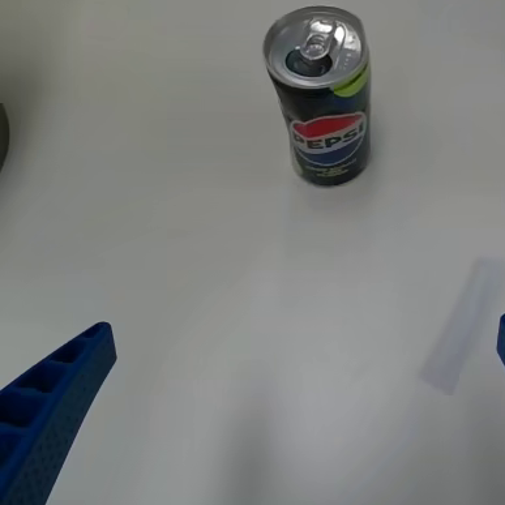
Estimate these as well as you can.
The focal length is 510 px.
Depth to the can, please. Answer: Around 246 millimeters.
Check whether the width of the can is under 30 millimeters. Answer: No.
